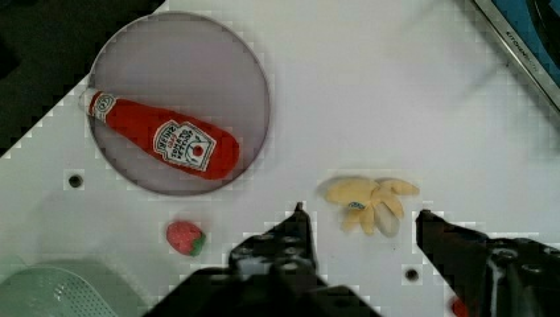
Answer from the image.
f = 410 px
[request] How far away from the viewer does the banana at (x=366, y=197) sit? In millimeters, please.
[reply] approximately 563 mm
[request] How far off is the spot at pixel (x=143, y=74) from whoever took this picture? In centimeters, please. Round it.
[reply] approximately 56 cm
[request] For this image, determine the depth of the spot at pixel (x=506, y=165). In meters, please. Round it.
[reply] approximately 0.58 m
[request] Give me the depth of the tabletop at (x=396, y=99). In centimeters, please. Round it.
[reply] approximately 58 cm
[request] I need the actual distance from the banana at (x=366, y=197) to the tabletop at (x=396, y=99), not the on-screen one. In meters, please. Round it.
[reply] approximately 0.14 m
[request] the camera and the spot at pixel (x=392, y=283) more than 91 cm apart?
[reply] no
